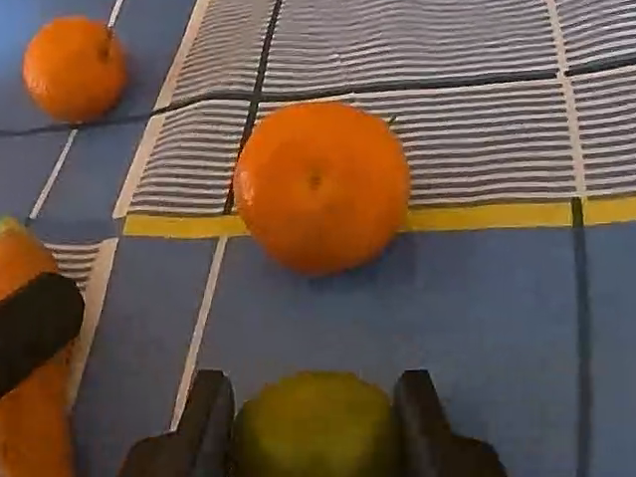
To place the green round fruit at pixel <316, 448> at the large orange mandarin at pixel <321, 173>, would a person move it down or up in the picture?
up
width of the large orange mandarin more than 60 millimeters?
No.
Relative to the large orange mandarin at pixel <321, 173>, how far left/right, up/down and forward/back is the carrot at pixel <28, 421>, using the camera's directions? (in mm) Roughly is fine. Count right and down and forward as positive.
(-72, +59, +7)
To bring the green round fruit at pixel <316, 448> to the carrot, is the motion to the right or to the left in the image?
left
